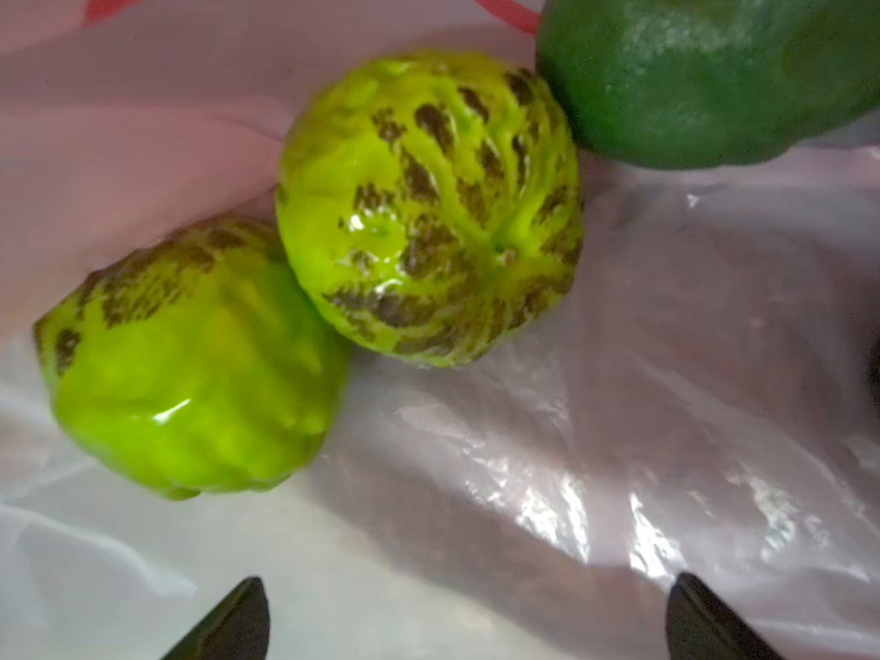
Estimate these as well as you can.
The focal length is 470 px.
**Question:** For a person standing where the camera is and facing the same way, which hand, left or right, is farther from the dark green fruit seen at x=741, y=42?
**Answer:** left

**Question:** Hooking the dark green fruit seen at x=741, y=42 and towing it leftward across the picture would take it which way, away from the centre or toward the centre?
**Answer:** toward the centre

